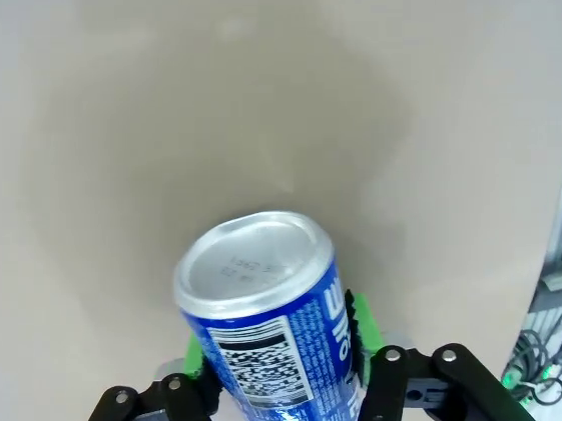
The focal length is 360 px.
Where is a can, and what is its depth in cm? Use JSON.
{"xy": [259, 292], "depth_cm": 9.4}
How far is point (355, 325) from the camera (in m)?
0.12
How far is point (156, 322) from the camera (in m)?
0.15
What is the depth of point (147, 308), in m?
0.15
